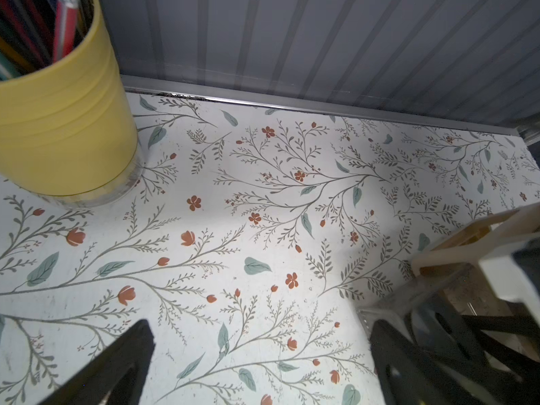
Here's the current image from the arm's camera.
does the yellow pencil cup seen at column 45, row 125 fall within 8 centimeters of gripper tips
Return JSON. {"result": false}
